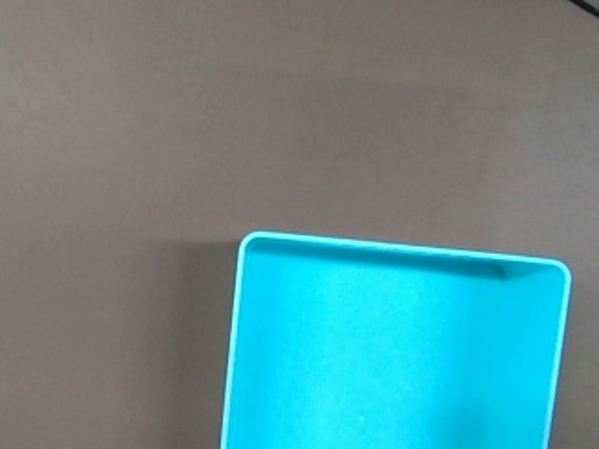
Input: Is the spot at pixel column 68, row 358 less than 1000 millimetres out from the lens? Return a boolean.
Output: True
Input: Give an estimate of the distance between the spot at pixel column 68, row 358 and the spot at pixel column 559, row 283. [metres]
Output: 0.404 metres
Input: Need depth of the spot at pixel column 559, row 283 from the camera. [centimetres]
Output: 55.0 centimetres
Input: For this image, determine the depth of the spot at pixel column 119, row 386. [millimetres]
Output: 601 millimetres
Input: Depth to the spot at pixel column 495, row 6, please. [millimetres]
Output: 622 millimetres
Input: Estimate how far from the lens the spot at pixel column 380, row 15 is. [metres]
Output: 0.613 metres
